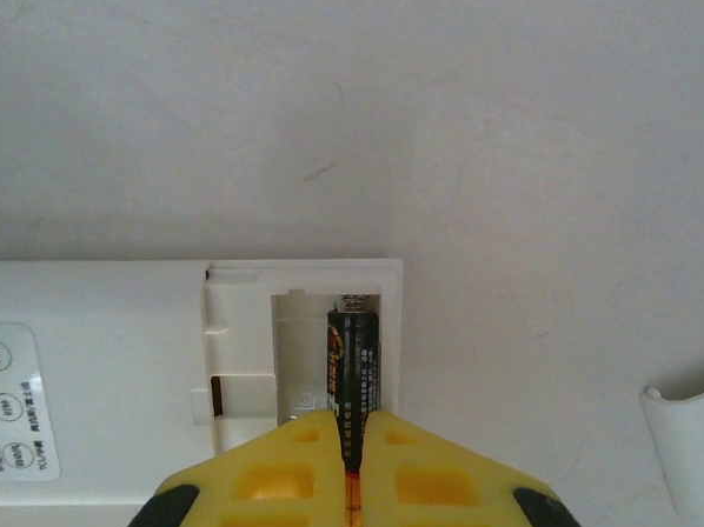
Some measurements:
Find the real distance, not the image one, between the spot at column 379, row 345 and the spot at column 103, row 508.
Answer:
about 8.6 cm
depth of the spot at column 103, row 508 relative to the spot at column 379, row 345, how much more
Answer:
about 2.4 cm
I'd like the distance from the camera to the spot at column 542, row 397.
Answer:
about 11.1 cm
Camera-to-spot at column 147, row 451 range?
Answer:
about 9.3 cm
